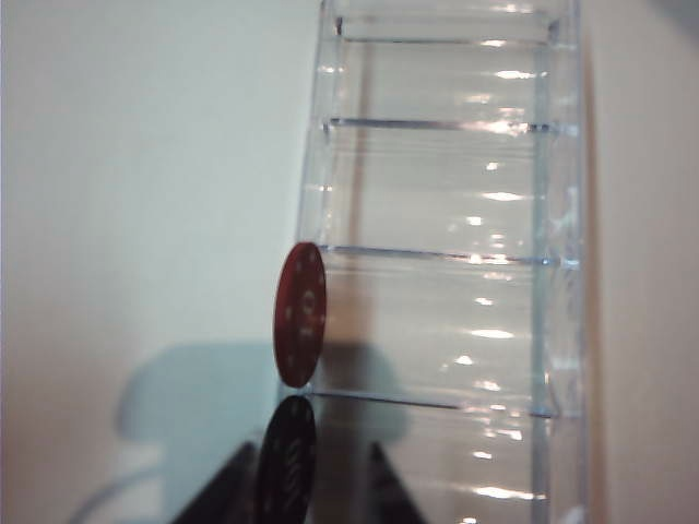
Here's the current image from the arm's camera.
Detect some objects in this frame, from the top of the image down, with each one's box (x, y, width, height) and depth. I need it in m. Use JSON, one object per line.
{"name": "clear plastic tray", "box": [297, 0, 288, 524], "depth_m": 0.159}
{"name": "red round disc", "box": [274, 242, 53, 146], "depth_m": 0.126}

